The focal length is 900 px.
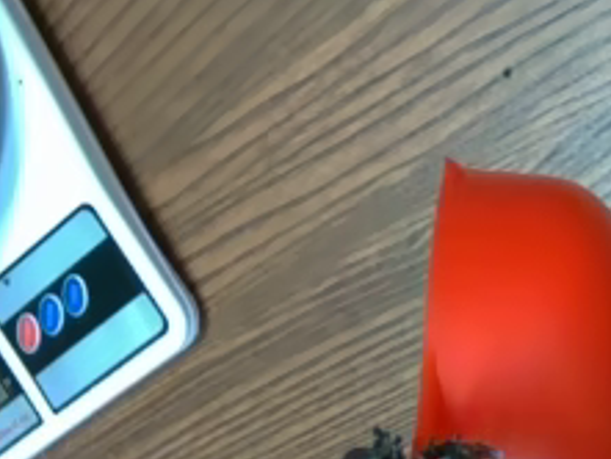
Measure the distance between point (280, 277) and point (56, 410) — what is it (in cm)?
10.7

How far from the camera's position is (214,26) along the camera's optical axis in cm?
33.2

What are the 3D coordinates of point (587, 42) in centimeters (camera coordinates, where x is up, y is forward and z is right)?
(5.7, 26.4, 8.7)

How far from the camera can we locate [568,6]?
0.266 metres

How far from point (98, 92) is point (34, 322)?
9.0 centimetres

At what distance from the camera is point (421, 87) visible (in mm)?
293

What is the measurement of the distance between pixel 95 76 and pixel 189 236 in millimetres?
75

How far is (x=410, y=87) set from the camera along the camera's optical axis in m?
0.295

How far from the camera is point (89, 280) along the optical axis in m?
0.345

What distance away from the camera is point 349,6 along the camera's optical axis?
0.996ft

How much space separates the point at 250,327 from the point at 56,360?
7.9cm

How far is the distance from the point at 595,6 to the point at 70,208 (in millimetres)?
200

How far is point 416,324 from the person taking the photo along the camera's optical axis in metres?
0.302

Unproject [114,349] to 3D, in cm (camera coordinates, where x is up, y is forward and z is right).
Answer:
(-4.4, 34.7, -6.8)

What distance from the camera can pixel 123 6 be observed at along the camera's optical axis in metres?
0.352

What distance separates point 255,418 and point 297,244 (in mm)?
67

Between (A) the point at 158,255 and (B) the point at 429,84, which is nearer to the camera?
(B) the point at 429,84

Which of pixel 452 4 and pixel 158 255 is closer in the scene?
pixel 452 4

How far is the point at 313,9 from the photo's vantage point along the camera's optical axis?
311 millimetres

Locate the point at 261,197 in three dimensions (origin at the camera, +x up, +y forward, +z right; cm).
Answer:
(1.2, 32.8, -1.5)
